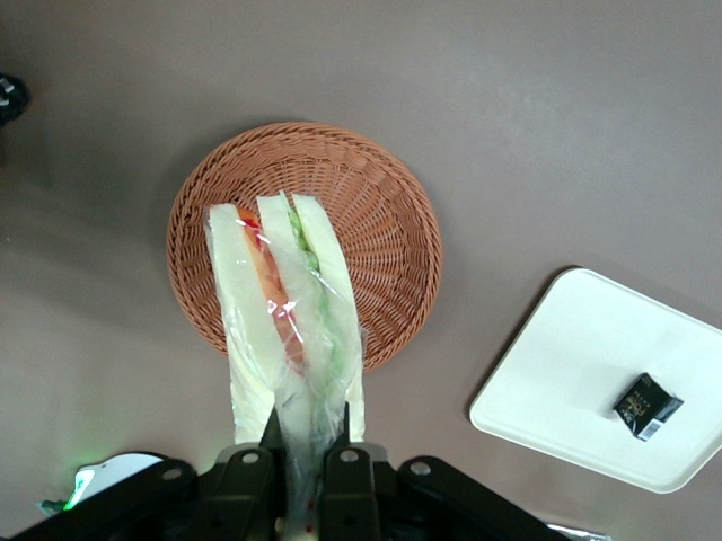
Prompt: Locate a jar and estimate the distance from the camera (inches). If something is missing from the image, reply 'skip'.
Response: skip

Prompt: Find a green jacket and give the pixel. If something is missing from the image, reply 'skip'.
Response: skip

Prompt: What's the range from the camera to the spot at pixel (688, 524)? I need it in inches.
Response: About 28.1 inches.

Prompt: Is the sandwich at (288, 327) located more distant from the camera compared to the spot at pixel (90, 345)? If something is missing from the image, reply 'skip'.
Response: No.

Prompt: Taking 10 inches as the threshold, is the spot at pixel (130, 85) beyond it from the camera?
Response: Yes.

